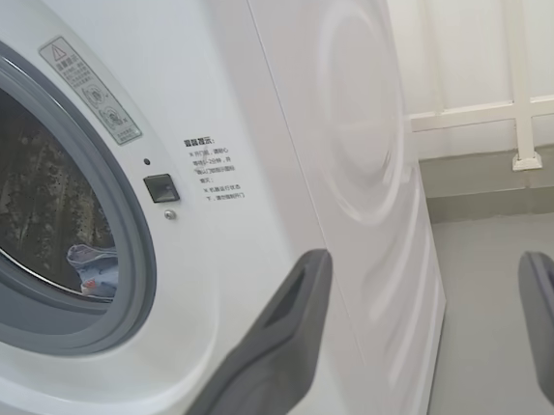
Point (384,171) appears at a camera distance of 58 centimeters.
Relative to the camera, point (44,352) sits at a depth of 59 centimeters.
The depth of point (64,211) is 68 centimeters.
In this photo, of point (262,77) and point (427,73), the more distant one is point (427,73).
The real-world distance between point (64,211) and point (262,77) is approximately 42 centimeters.
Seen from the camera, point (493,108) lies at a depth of 113 centimeters.
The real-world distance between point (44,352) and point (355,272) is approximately 35 centimeters.
